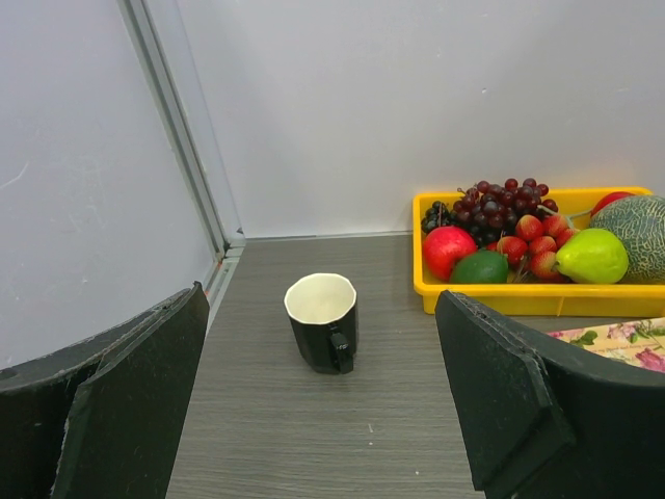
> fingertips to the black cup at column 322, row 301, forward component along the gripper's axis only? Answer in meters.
0.197m forward.
